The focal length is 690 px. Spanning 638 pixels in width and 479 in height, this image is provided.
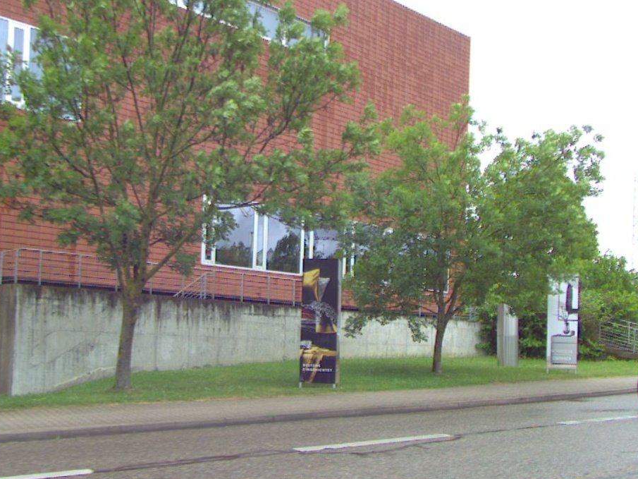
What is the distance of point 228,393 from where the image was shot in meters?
14.5

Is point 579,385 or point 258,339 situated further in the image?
point 258,339

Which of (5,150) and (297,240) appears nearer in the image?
(5,150)

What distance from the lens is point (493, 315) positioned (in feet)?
112

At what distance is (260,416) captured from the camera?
12418mm

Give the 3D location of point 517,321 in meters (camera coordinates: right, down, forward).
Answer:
(8.97, 3.66, 33.40)

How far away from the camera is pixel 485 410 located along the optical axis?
45.8ft

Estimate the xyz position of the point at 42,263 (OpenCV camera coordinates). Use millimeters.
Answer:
(-8659, 667, 20858)

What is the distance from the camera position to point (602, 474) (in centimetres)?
765

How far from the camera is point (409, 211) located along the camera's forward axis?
61.0ft

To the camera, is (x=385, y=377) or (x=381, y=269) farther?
(x=381, y=269)

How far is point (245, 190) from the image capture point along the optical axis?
13294 millimetres

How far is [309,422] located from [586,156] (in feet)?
38.4

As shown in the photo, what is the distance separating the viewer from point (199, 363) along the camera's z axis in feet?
69.4

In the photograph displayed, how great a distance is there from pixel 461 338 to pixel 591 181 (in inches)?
553

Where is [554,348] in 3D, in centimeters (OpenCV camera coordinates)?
(762, 348, 2409)

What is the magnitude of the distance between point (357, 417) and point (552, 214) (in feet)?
38.9

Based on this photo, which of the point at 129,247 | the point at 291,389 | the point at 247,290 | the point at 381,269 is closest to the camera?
the point at 291,389

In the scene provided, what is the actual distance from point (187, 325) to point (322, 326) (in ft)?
22.2

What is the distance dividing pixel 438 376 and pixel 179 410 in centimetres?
928

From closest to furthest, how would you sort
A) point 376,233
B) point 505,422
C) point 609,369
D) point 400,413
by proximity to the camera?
1. point 505,422
2. point 400,413
3. point 376,233
4. point 609,369

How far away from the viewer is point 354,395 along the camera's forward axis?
15055 millimetres

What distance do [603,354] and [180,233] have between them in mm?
21814
